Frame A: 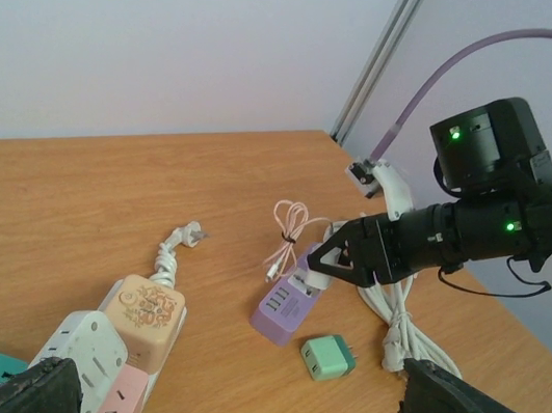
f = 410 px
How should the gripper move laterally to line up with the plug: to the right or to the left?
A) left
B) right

A

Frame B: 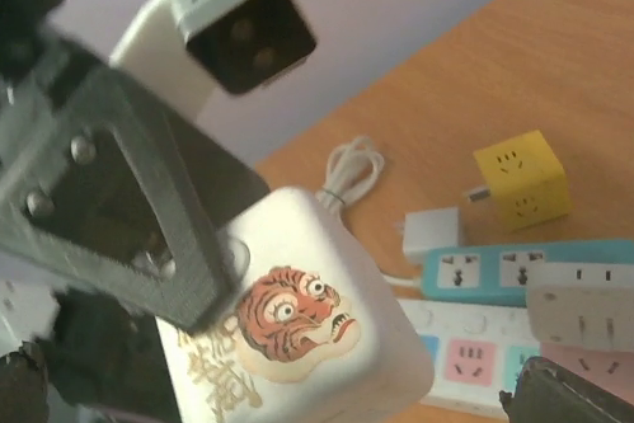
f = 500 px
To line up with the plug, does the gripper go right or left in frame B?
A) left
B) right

B

